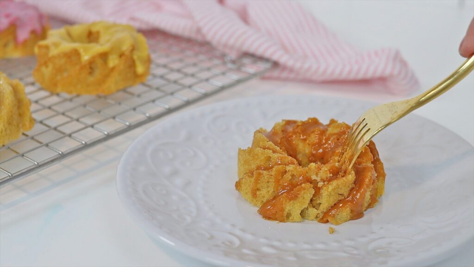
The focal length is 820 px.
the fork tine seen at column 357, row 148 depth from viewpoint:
0.49 m
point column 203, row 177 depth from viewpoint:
0.53 m
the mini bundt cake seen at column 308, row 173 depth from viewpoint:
0.49 m
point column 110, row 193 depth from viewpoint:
0.54 m
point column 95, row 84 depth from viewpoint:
0.65 m
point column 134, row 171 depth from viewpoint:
0.51 m
